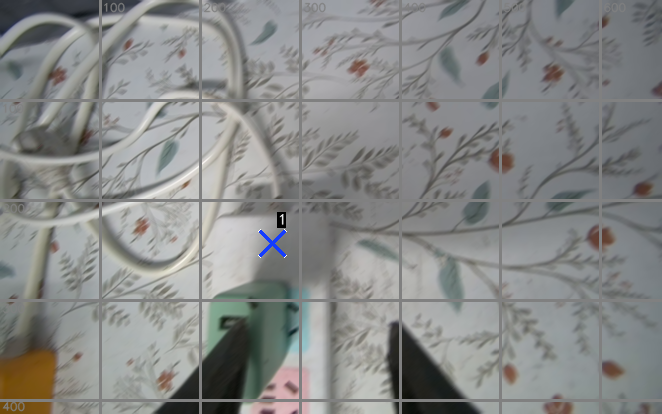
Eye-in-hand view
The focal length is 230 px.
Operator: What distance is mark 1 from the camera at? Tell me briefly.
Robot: About 14.9 cm.
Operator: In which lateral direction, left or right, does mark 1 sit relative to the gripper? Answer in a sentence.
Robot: The answer is left.
